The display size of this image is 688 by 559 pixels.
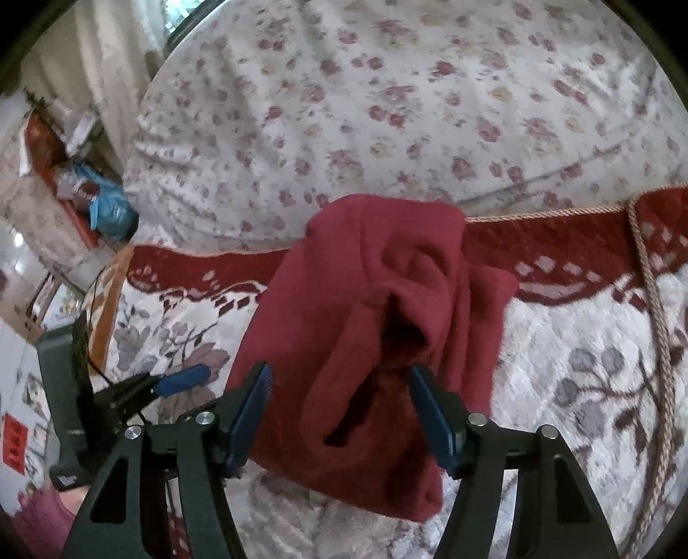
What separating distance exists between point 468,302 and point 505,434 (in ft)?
0.411

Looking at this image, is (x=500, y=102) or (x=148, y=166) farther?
(x=148, y=166)

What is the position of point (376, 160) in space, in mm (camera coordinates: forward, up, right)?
(306, 174, 47)

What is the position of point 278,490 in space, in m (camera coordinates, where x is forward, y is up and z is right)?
(0.165, -0.155, -0.049)

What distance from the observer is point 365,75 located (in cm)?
26.2

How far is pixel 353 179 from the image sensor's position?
0.331m

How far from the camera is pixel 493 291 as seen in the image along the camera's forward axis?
0.174 metres

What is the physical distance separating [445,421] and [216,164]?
1.837ft

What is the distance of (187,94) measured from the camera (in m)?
0.365

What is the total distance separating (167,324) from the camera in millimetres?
409

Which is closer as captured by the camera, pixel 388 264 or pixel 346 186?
pixel 388 264

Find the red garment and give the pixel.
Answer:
[370, 310]

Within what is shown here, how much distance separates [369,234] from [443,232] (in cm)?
6.2

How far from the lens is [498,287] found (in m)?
0.178

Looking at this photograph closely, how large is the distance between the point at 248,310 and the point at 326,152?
0.245m

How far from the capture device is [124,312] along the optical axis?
479mm

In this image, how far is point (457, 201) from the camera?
284mm

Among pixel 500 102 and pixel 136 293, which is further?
pixel 136 293
